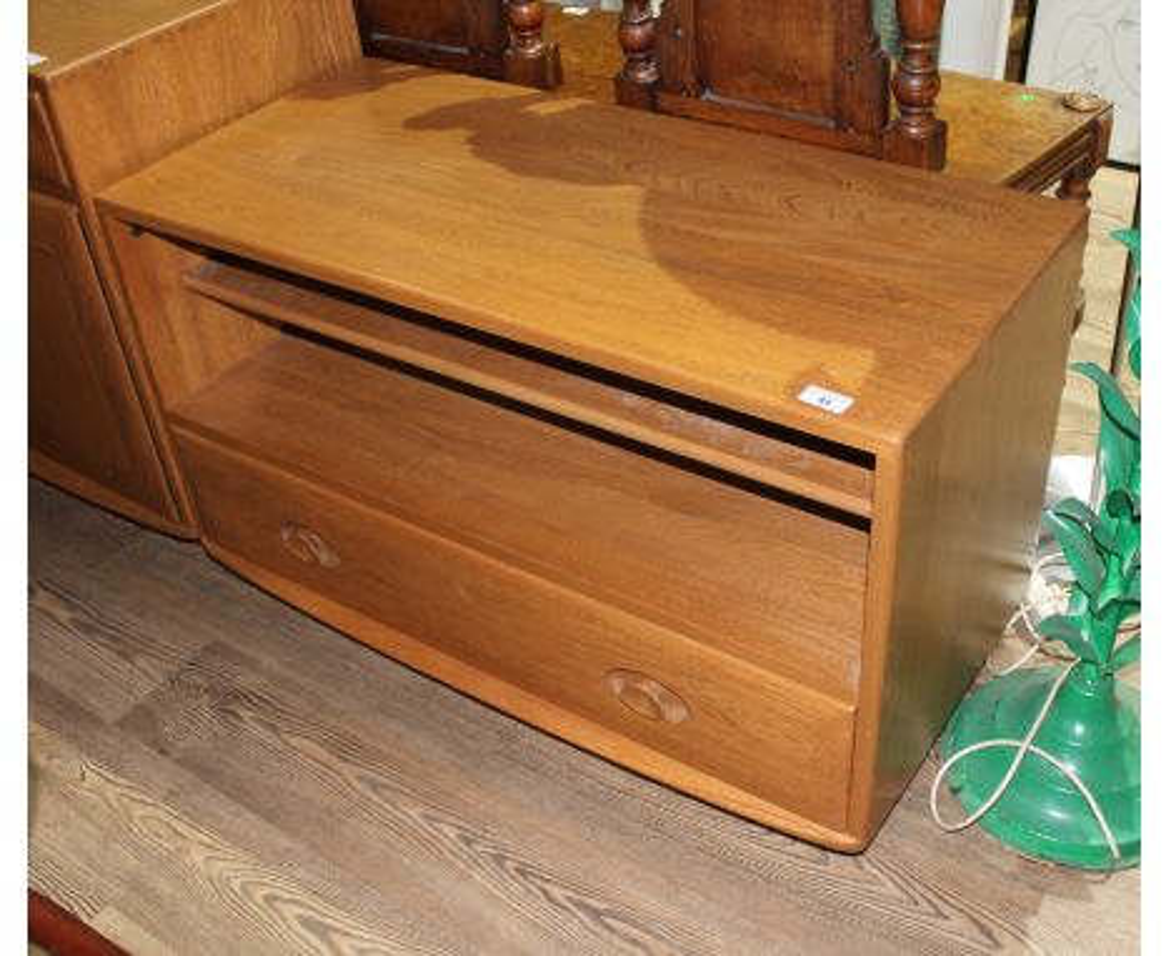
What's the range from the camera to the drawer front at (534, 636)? roughly 2.34 m
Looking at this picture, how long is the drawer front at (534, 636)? roughly 0.79 m
